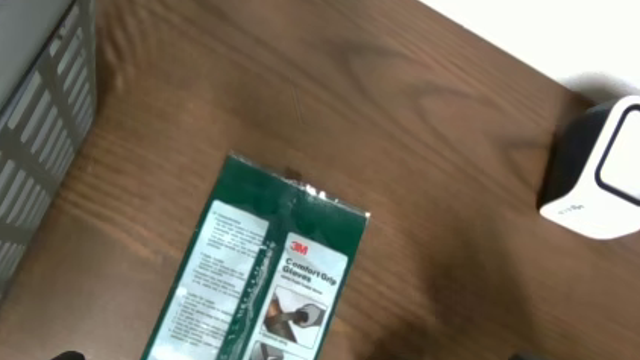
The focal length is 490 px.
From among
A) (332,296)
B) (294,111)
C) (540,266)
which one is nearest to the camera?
(332,296)

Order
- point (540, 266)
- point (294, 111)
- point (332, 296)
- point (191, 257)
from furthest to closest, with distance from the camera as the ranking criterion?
point (540, 266), point (294, 111), point (332, 296), point (191, 257)

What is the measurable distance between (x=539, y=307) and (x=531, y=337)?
3.2cm

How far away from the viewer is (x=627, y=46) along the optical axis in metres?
0.489

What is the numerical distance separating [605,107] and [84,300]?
499 millimetres

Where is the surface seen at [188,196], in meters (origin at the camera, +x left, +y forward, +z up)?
(0.113, 0.418, -0.015)

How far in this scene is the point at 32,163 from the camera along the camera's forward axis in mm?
251

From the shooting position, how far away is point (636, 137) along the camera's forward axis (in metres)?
0.477

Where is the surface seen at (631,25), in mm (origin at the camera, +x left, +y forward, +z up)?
(-280, 464, 139)

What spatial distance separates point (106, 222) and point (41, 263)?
0.191 ft

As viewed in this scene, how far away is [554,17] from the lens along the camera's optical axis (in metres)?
0.489

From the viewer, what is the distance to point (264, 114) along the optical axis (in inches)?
17.91

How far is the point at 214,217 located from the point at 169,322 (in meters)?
0.093

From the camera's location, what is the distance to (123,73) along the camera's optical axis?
42.4 cm

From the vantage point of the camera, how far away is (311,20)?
1.607 ft

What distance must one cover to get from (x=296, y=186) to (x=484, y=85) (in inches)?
9.43

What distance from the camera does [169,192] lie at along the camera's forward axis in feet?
1.359

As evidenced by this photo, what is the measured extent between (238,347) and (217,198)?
0.125 metres

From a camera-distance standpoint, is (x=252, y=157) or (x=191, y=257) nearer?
(x=191, y=257)

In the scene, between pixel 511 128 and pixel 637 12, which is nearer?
pixel 637 12

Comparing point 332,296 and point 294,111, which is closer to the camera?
point 332,296

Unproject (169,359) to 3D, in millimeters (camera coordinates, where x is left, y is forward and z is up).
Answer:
(120, 379, -142)

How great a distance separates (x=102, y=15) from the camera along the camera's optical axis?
16.87 inches
